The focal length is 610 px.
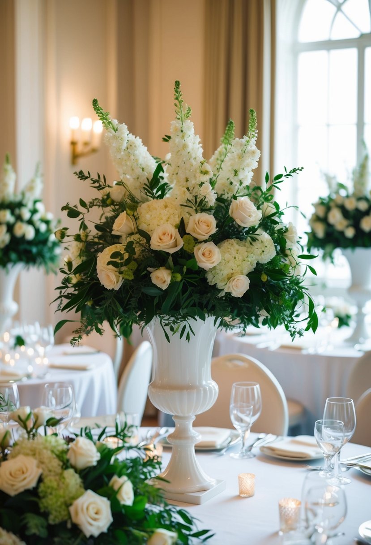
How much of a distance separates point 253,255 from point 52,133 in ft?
13.9

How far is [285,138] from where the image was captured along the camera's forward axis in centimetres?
613

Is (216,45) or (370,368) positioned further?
(216,45)

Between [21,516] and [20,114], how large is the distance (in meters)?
4.45

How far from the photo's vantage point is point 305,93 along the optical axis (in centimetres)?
616

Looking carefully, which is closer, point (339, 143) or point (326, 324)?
point (326, 324)

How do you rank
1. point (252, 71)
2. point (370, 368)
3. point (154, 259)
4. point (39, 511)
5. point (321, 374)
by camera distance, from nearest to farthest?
1. point (39, 511)
2. point (154, 259)
3. point (370, 368)
4. point (321, 374)
5. point (252, 71)

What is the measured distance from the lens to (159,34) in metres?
5.96

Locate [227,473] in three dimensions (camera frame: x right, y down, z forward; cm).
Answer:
(12, 60, 182)

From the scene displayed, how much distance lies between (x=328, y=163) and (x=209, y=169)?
15.8 ft

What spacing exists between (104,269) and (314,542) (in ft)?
2.50

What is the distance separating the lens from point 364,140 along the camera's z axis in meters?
5.90

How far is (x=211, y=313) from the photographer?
156cm

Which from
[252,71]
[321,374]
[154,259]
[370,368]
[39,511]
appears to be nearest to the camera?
[39,511]

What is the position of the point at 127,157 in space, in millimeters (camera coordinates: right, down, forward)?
(-149, -297, 1579)

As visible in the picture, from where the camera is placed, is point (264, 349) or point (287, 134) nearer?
point (264, 349)

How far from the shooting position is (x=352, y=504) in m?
1.57

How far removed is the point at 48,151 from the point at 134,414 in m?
3.65

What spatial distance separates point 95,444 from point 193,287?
475 mm

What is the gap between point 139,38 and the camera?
5992 millimetres

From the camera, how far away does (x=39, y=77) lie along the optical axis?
17.2ft

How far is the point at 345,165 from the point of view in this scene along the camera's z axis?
5820mm

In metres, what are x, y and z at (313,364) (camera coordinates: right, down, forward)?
(0.79, 0.57, 3.81)
